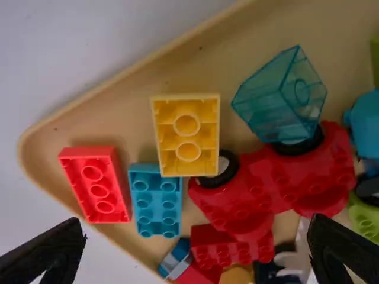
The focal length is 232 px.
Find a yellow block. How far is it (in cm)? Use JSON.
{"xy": [210, 136], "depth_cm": 12.4}
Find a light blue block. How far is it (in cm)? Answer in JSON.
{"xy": [157, 202], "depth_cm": 15.1}
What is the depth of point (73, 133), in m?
0.142
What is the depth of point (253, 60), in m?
0.120
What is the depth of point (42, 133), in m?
0.136
